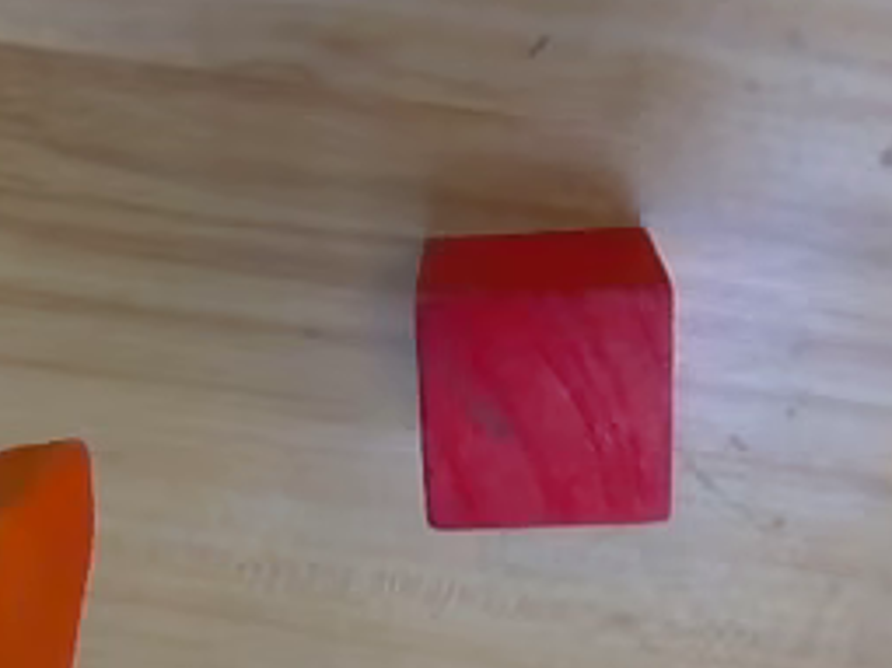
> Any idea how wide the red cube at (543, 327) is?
roughly 3.8 cm
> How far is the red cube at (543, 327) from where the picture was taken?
roughly 21.2 cm
